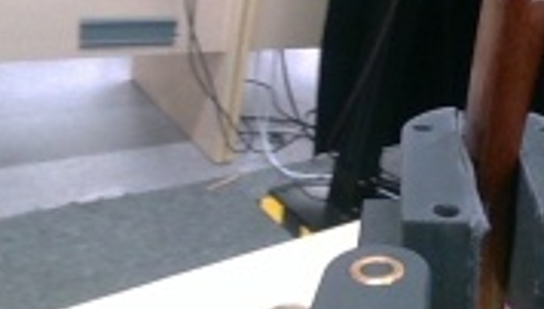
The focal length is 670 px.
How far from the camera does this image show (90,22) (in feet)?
4.845

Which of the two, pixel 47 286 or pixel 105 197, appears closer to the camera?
pixel 47 286

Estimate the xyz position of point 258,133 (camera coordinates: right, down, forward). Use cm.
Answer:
(-3.0, -6.3, 196.2)

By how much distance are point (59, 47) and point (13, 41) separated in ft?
0.282

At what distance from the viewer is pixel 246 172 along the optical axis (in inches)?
71.27

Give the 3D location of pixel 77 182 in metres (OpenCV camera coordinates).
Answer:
(-0.436, 0.061, 1.670)

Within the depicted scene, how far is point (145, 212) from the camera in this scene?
1.600 m

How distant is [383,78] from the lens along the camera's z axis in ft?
4.955

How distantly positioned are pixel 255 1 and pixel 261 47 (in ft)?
0.461

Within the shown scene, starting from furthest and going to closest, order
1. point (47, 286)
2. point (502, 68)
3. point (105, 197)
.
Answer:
1. point (105, 197)
2. point (47, 286)
3. point (502, 68)

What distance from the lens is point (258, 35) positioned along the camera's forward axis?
1.704 metres

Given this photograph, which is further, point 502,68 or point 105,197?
point 105,197

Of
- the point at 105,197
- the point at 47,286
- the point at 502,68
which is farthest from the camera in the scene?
the point at 105,197

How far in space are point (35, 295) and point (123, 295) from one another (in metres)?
0.919

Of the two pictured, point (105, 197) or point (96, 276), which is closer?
point (96, 276)

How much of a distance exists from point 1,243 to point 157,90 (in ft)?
2.438

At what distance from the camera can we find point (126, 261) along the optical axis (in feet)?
4.733

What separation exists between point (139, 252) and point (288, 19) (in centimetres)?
68.0

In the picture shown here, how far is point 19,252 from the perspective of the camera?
1434 millimetres

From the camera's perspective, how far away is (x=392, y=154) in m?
1.683

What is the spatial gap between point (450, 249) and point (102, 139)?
72.63 inches

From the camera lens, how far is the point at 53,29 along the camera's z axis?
1446 mm

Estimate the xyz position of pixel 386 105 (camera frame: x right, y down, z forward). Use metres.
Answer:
(0.277, -0.117, 1.571)
